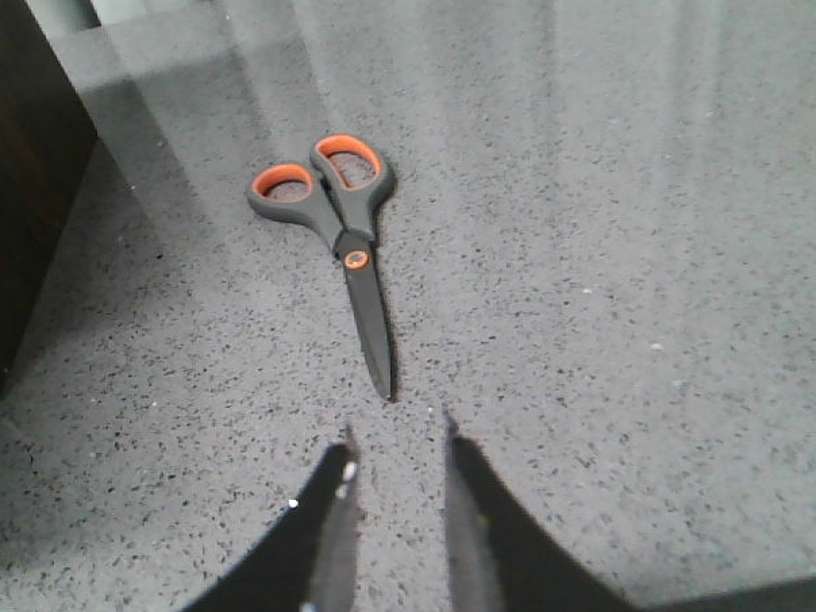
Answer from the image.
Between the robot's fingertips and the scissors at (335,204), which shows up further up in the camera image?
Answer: the scissors at (335,204)
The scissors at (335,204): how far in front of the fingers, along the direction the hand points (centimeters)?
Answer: 24.6 cm
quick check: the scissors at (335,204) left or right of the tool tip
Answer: left
